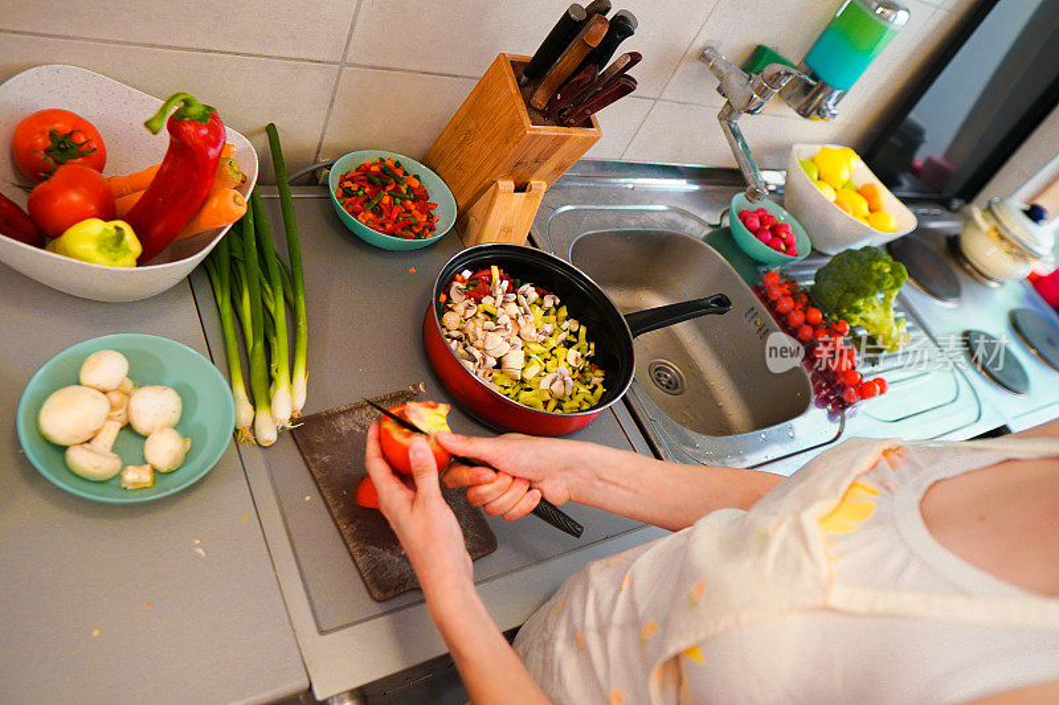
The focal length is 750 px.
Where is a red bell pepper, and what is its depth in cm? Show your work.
Pixel: (178, 172)
Endpoints: (142, 263), (201, 105)
Size in pixels = √((201 - 142)² + (263 - 105)²) = 169 px
Physical size ≈ 14.3 cm
Distance from the camera = focal length × physical size / size in pixels = 750 × 14.3 / 169 = 63.5 cm
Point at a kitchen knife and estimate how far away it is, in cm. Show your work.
Pixel: (539, 508)
Endpoints: (364, 400), (581, 532)
Size in pixels = √((581 - 364)² + (532 - 400)²) = 254 px
Physical size ≈ 23.4 cm
Distance from the camera = focal length × physical size / size in pixels = 750 × 23.4 / 254 = 69.1 cm
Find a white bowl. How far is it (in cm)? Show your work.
Pixel: (831, 216)
Endpoints: (785, 181), (898, 237)
Size in pixels = √((898 - 785)² + (237 - 181)²) = 126 px
Physical size ≈ 20.5 cm
Distance from the camera = focal length × physical size / size in pixels = 750 × 20.5 / 126 = 122.0 cm
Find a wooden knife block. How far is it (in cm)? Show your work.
Pixel: (503, 138)
Endpoints: (424, 159), (595, 118)
Size in pixels = √((595 - 424)² + (159 - 118)²) = 176 px
Physical size ≈ 19.5 cm
Distance from the camera = focal length × physical size / size in pixels = 750 × 19.5 / 176 = 83.1 cm
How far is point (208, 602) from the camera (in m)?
0.571
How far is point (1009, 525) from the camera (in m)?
0.482
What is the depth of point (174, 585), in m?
0.570
